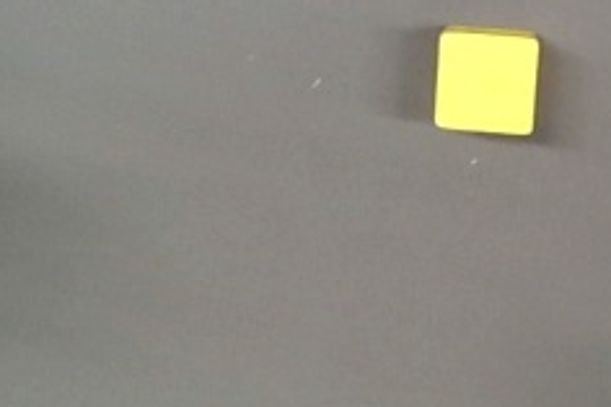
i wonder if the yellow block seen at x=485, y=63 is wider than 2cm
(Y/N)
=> Y
